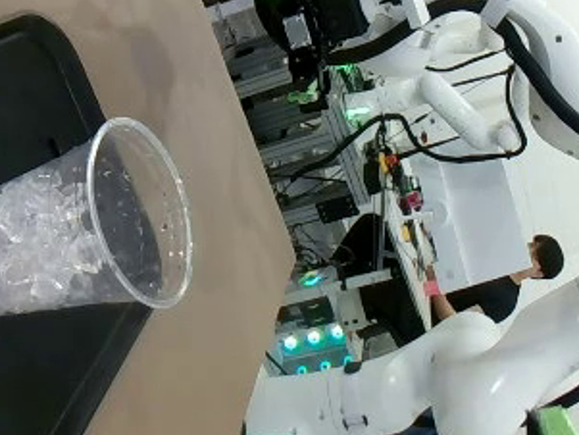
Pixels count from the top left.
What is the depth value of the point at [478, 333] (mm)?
around 922 millimetres
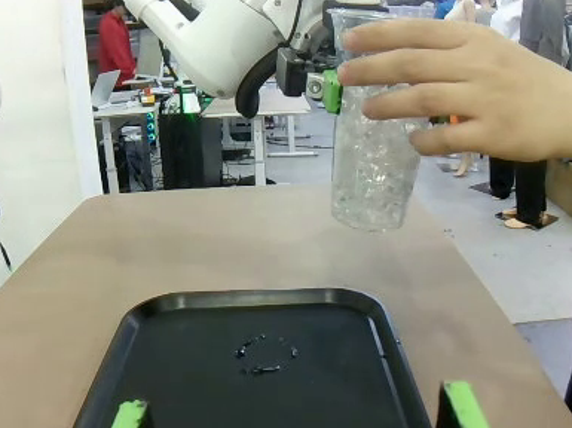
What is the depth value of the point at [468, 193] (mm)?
around 3760 millimetres
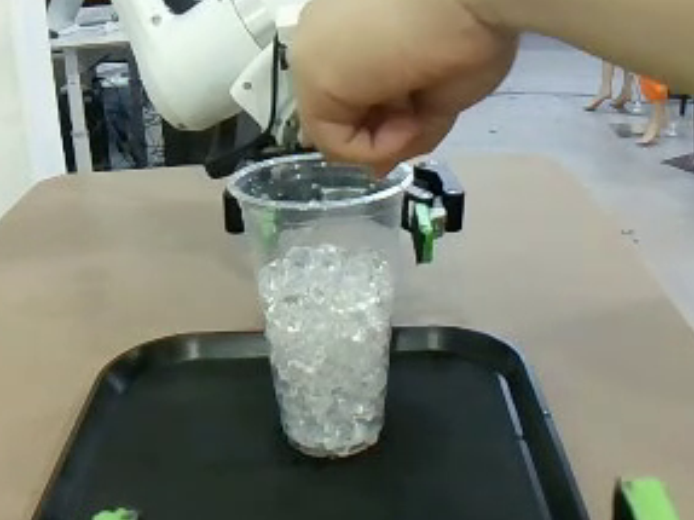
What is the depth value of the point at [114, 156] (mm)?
around 3543 millimetres
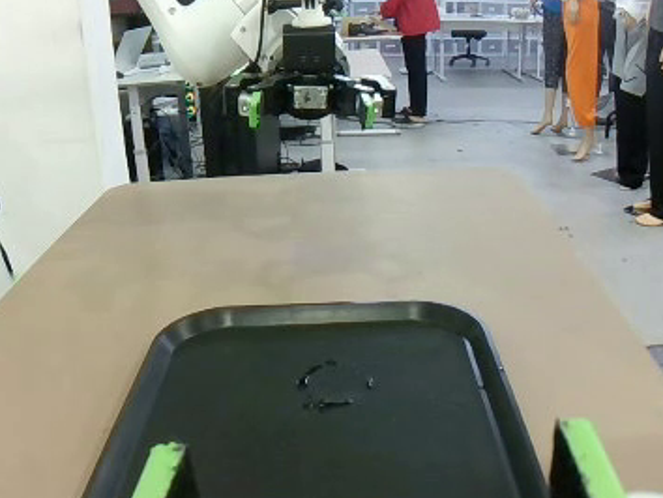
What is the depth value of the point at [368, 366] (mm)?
around 482 millimetres
